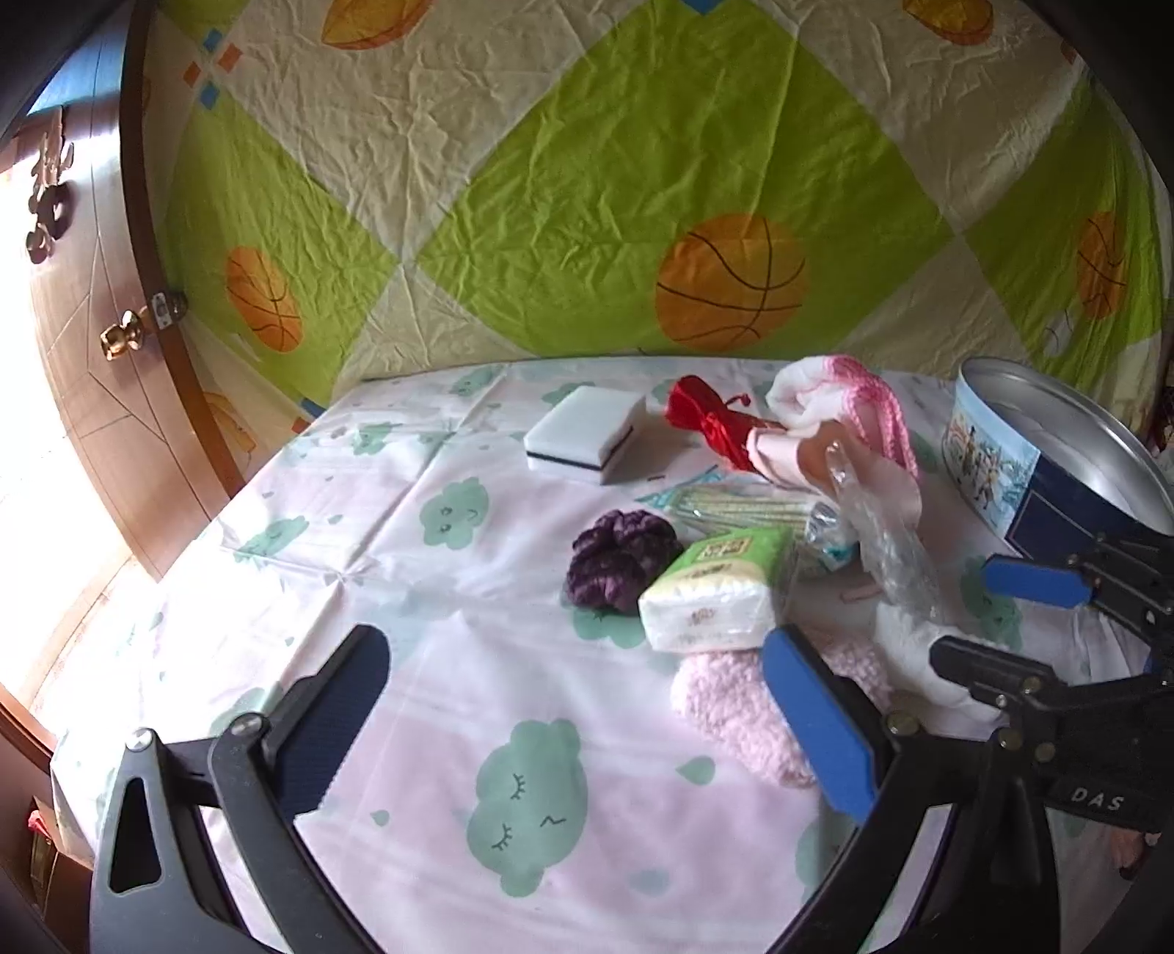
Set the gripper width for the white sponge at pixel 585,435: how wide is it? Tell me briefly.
It measures about 67 mm.
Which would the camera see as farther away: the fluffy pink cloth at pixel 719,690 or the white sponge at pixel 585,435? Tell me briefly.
The white sponge.
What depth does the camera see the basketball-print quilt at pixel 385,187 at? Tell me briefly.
The camera is 334 mm from the basketball-print quilt at pixel 385,187.
